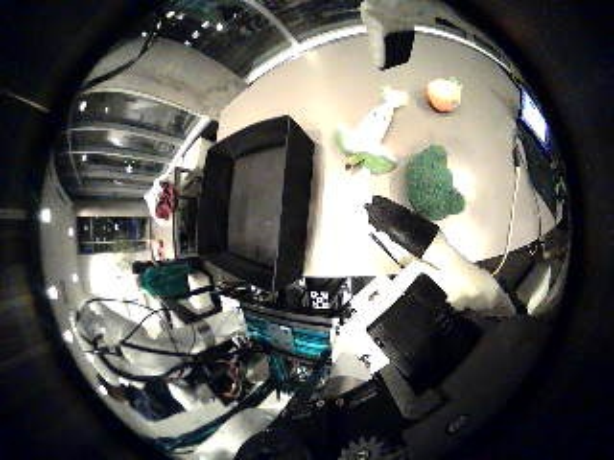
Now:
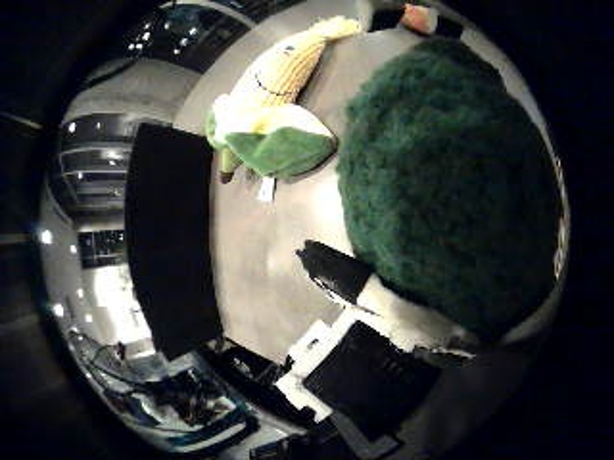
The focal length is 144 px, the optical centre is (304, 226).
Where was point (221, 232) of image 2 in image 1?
[325, 197]
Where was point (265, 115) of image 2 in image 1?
[376, 148]
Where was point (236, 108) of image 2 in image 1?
[365, 140]
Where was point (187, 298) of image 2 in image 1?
[298, 236]
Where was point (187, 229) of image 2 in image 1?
[304, 191]
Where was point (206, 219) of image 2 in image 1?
[310, 189]
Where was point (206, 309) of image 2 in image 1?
[302, 249]
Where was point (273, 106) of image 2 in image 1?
[378, 144]
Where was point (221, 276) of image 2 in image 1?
[319, 224]
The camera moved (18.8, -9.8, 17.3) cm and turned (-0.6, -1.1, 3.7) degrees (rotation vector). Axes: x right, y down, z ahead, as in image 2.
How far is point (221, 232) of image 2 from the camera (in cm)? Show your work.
In image 1: (325, 197)
Lens distortion: too large to triangulate
Depth by eye ≈ 20.6 cm
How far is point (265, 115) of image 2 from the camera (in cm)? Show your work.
In image 1: (376, 148)
Lens distortion: too large to triangulate
Depth by eye ≈ 9.9 cm
